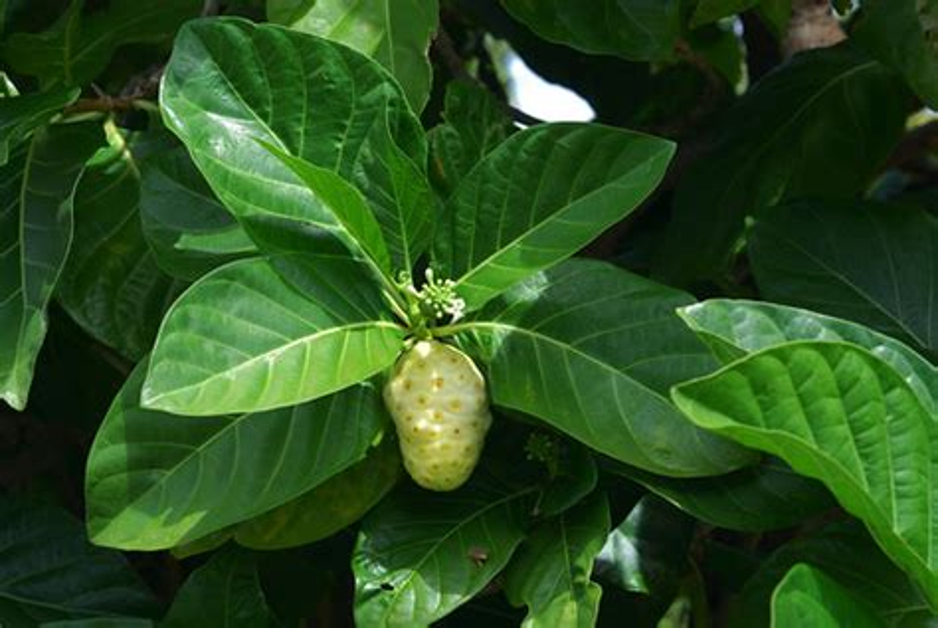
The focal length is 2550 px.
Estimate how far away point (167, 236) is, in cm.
159.9
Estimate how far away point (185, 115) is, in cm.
151.8
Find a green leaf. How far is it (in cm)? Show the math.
Position in the image: (216, 462)
Opposite edges: (86, 494), (382, 422)
Apparent size = sqrt((382 - 86)^2 + (494 - 422)^2) = 305 px
Real size: about 18.0 cm
Depth = focal length * real size / apparent size = 2550 * 18.0 / 305 = 150.5 cm
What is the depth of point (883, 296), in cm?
174.7
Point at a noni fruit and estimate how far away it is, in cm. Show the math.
Position in the image: (438, 415)
Opposite edges: (430, 341), (446, 490)
Apparent size = sqrt((446 - 430)^2 + (490 - 341)^2) = 150 px
Real size: about 8.8 cm
Depth = focal length * real size / apparent size = 2550 * 8.8 / 150 = 149.6 cm
